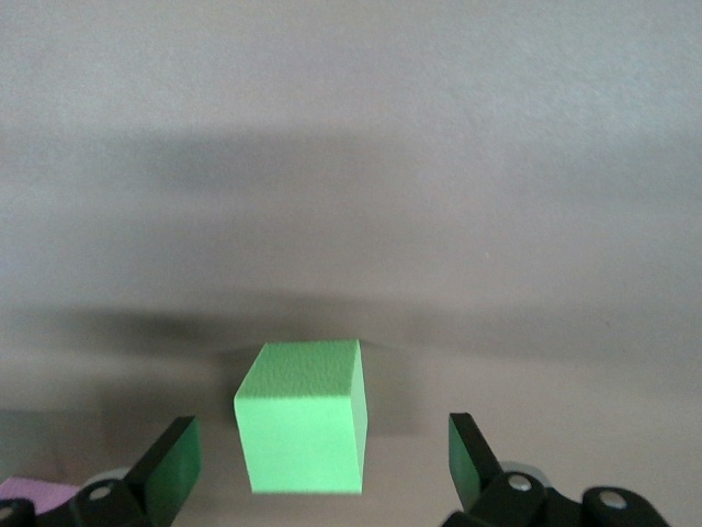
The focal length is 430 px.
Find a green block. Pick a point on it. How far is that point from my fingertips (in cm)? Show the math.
Where the fingertips would meet: pixel (325, 419), depth ≈ 16.4 cm
Green block: pixel (301, 395), depth ≈ 20.8 cm
Ahead = object depth − fingertip depth = 20.8 − 16.4 = 4.4 cm
Right of the fingertips ≈ -1.5 cm
Down from the fingertips ≈ 0.4 cm
Distance = √(ahead² + right² + down²) = √(4.4² + (-1.5)² + 0.4²) = 4.7 cm
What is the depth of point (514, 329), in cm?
25.1
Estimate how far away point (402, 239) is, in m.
0.240
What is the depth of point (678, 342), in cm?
24.3
